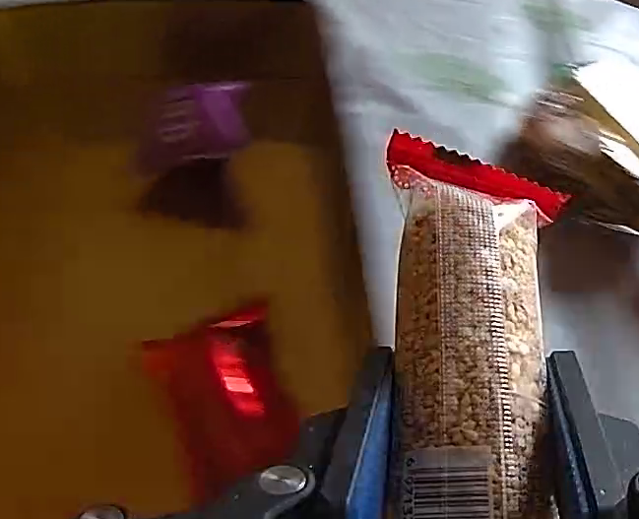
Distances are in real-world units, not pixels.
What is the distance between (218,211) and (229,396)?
9.7 cm

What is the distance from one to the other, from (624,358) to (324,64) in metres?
0.195

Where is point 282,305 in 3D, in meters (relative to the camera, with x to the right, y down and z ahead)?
(-0.016, 0.019, 0.248)

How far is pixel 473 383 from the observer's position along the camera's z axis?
102mm

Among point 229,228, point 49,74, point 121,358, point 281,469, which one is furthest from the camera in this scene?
point 49,74

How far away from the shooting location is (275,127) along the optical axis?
0.997 feet

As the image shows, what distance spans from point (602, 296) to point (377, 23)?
22.0cm

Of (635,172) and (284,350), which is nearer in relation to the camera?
(284,350)

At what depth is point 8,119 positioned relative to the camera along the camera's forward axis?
0.290m

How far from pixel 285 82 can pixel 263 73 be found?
1.3 cm

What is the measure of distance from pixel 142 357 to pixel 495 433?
0.164 metres

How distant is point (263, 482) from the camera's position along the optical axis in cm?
8.4

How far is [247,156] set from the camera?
0.955ft

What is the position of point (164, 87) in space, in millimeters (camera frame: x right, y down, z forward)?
(-86, -89, 310)

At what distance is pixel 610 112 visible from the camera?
0.318 meters

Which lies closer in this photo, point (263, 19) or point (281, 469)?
point (281, 469)

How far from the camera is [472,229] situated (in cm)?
11.5

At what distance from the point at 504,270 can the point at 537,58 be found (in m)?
0.315

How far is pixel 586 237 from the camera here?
0.287 metres

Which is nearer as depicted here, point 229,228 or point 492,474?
point 492,474

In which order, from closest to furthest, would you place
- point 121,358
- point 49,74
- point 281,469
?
point 281,469 → point 121,358 → point 49,74

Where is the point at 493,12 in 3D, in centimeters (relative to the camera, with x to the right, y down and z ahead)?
(12.0, -17.8, 39.8)

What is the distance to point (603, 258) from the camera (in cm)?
27.9
